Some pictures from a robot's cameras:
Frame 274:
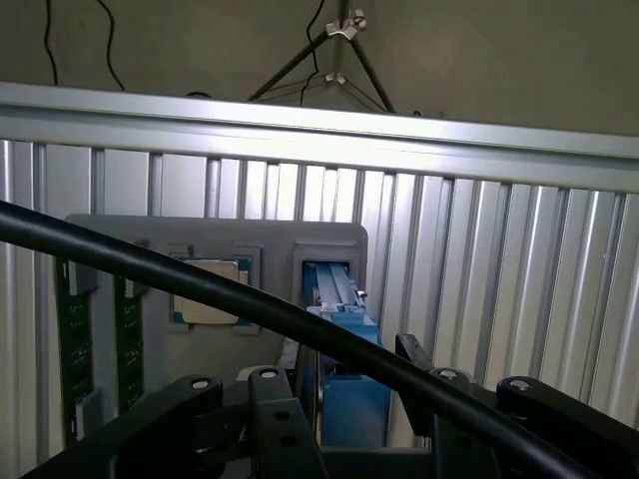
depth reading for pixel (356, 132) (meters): 0.264
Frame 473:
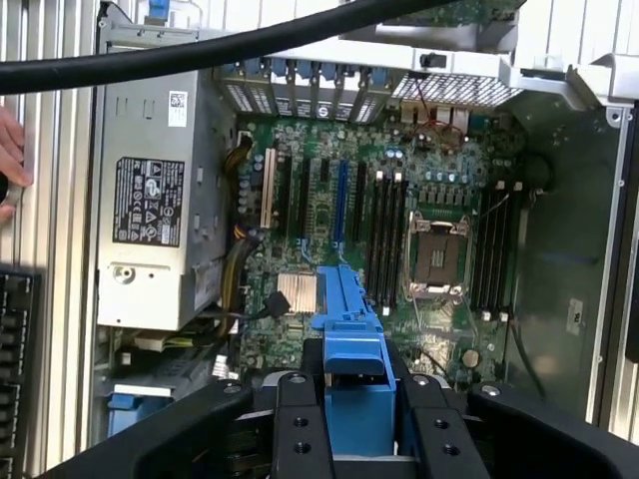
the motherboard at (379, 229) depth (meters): 0.446
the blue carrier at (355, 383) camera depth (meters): 0.115
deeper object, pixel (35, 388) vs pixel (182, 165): pixel (35, 388)
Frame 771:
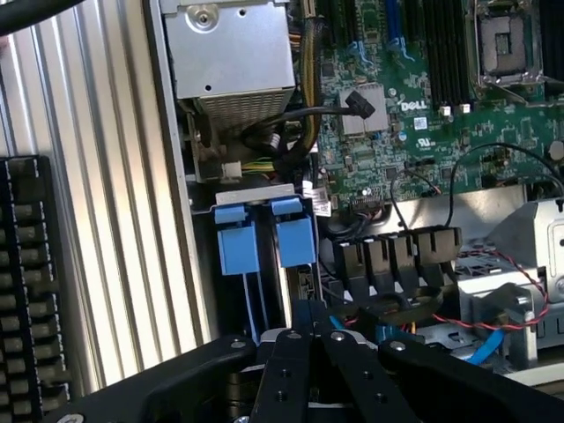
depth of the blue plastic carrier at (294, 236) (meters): 0.201
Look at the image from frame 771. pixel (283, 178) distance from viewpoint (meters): 0.291
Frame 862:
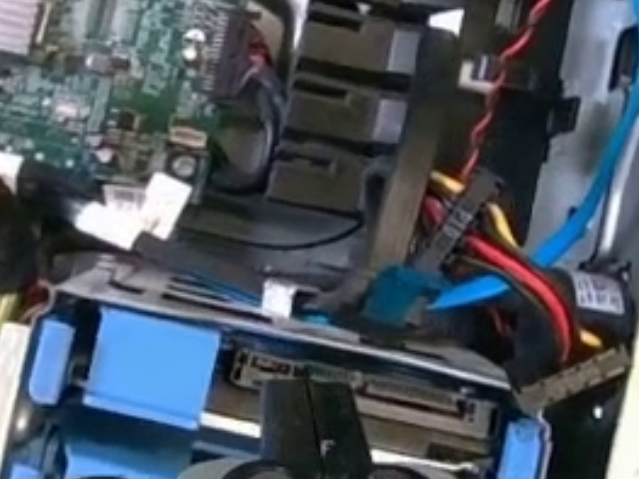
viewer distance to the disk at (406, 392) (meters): 0.223
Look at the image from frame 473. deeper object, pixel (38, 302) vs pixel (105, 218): pixel (38, 302)
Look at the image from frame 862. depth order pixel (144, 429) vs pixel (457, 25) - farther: pixel (457, 25)
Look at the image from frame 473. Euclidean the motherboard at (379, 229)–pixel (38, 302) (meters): 0.404
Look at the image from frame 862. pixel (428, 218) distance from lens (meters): 0.183
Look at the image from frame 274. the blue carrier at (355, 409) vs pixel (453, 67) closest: blue carrier at (355, 409)
